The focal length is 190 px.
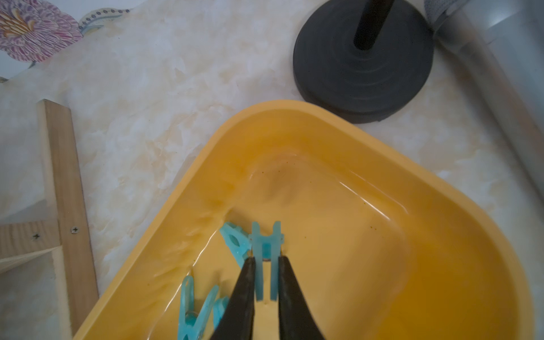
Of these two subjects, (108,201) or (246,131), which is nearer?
(246,131)

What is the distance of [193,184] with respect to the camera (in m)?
0.11

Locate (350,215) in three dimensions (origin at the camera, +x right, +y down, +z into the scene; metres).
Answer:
(0.066, 0.038, 0.148)

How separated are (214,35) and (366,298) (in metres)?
0.26

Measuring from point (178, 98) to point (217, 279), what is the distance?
6.52 inches

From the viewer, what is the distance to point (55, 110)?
20.3cm

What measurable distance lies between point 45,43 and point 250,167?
0.957 ft

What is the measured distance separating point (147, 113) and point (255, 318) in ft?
0.68

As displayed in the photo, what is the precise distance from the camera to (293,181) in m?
0.16

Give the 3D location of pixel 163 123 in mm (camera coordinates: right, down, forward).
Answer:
(-105, -38, 195)

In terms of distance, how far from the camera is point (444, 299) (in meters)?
0.11

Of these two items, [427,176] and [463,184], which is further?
[463,184]

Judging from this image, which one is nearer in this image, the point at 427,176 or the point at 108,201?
the point at 427,176

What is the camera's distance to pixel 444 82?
152 millimetres

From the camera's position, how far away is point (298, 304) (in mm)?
65

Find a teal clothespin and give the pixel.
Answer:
[267, 252]

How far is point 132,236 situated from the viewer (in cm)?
18.0

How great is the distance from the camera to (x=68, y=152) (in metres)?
0.20
